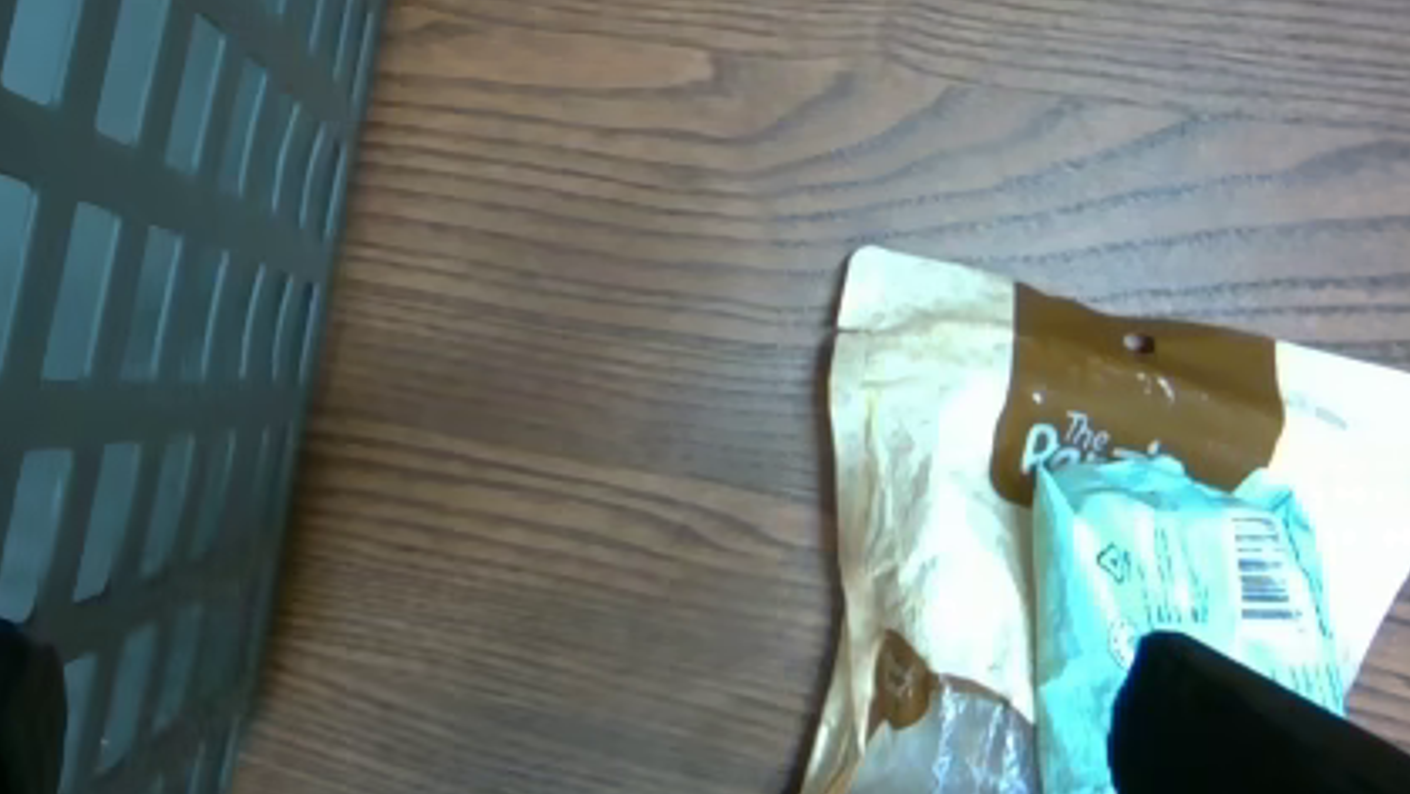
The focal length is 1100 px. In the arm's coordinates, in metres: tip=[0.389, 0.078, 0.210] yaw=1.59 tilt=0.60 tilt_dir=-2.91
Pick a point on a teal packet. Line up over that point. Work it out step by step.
Teal packet: at (1172, 553)
Spot straight below the gripper: (668, 515)
Offset right in the image ≈ 0.116 m
Offset up in the image ≈ -0.004 m
Image right, in the arm's axes = (cos(yaw), sin(yaw)) = (cos(1.59), sin(1.59)) = (-0.019, 1.000)
Image up, in the arm's axes = (-sin(yaw), cos(yaw)) = (-1.000, -0.019)
Move = offset right · image right + offset up · image up = 0.116 · (-0.019, 1.000) + (-0.004) · (-1.000, -0.019) = (0.002, 0.116) m
New position = tip + move = (0.389, 0.078) + (0.002, 0.116) = (0.391, 0.194) m
Distance to move = √(0.002² + 0.116²) = 0.116 m
Already lined up (within 0.02 m)? 0.116 ≥ 0.02, so no
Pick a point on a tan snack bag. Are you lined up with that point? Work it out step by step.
Tan snack bag: at (1001, 381)
Spot straight below the gripper: (668, 515)
Offset right in the image ≈ 0.084 m
Offset up in the image ≈ 0.035 m
Image right, in the arm's axes = (cos(yaw), sin(yaw)) = (cos(1.59), sin(1.59)) = (-0.019, 1.000)
Image up, in the arm's axes = (-sin(yaw), cos(yaw)) = (-1.000, -0.019)
Move = offset right · image right + offset up · image up = 0.084 · (-0.019, 1.000) + 0.035 · (-1.000, -0.019) = (-0.037, 0.083) m
New position = tip + move = (0.389, 0.078) + (-0.037, 0.083) = (0.352, 0.161) m
Distance to move = √((-0.037)² + 0.083²) = 0.091 m
Lined up (within 0.02 m)? 0.091 ≥ 0.02, so no
